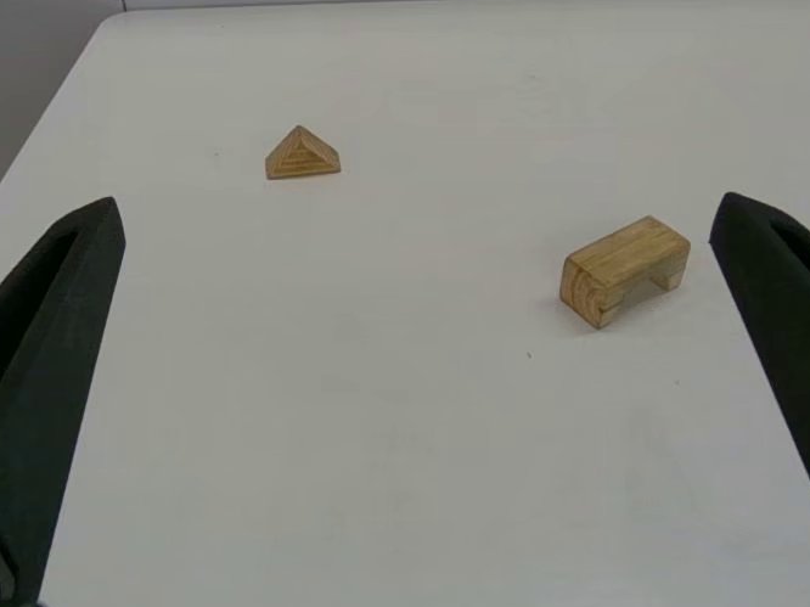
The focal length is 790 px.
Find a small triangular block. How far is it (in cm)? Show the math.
Position in the image: (303, 156)
Edge pixels: (268, 154), (333, 147)
Apparent size = √((333 − 268)² + (154 − 147)²) = 65 px
Real size ≈ 4.2 cm
Distance = focal length × real size ÷ apparent size = 790 × 4.2 ÷ 65 = 51.0 cm
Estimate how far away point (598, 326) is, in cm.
39.8
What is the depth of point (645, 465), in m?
0.335
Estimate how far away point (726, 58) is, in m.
0.611
